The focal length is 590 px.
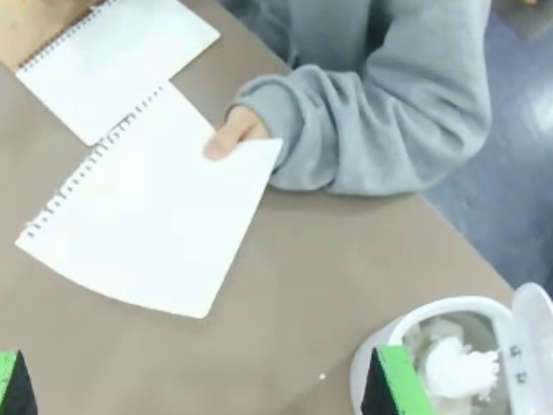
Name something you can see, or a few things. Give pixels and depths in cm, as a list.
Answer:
- open spiral notebook [120,54]: 67.3 cm

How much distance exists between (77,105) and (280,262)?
29.0 cm

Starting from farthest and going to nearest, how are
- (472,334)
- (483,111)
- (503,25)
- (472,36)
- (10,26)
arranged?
(503,25) > (10,26) > (483,111) > (472,36) > (472,334)

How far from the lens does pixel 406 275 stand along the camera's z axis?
2.023ft

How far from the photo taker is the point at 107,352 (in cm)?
55.7

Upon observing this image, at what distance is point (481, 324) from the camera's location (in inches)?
18.99

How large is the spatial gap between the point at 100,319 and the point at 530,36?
6.190ft

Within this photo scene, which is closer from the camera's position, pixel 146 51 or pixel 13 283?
pixel 13 283

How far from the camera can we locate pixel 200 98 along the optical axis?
2.175 feet

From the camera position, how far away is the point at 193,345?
0.569 m

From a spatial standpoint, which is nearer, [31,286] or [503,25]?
[31,286]

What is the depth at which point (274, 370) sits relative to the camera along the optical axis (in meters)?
0.569

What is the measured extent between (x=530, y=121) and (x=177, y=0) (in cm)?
144.9

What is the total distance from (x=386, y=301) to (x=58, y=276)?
0.339 m

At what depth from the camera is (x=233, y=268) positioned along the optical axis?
1.969 ft

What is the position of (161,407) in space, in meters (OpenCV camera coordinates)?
(-0.110, 0.193, 0.545)

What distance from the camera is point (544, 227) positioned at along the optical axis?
1681 mm

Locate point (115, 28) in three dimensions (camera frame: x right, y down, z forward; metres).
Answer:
(-0.194, -0.219, 0.684)
